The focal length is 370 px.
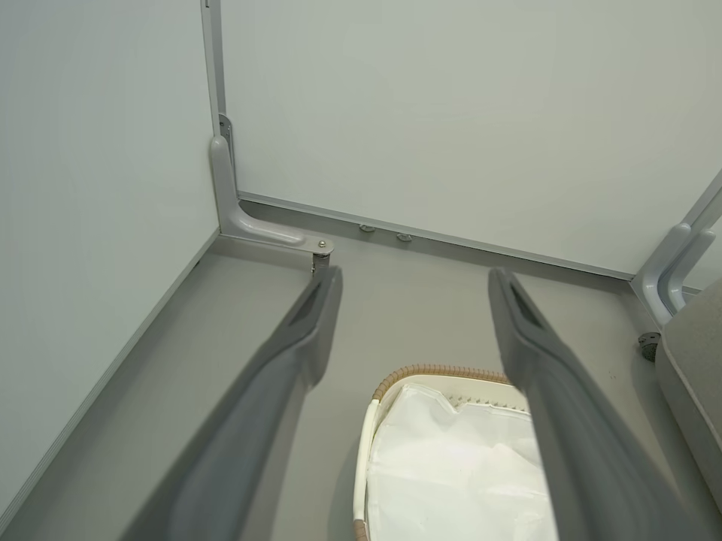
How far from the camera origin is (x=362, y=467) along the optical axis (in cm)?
35.0

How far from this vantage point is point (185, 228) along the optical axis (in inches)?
23.50

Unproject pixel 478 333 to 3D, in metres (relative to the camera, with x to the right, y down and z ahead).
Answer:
(0.235, 0.125, 0.712)

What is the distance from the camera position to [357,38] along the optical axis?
59.0 cm

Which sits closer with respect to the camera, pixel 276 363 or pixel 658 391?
pixel 276 363

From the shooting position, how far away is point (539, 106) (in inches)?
24.01

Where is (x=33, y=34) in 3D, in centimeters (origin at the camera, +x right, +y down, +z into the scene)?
(-25.0, -18.0, 28.5)

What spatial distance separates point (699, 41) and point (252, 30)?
73.3cm

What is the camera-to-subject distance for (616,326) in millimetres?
775

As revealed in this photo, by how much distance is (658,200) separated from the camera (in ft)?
2.242

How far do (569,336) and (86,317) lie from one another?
0.805 metres

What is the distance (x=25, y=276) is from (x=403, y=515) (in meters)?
0.437

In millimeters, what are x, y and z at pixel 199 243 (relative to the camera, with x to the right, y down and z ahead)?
(-270, -48, 652)

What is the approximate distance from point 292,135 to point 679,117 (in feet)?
2.355

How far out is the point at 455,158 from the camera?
0.695 meters

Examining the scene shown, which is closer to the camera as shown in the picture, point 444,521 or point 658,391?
point 444,521

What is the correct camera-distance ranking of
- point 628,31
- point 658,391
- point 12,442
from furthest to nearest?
point 658,391 > point 628,31 > point 12,442

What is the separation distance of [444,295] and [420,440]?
0.357 metres

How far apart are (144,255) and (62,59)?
0.248 metres

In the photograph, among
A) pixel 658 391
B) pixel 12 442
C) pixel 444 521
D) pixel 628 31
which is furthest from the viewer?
pixel 658 391

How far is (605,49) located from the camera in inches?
21.16

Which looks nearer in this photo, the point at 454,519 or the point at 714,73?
the point at 454,519

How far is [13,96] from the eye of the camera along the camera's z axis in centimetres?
28.5
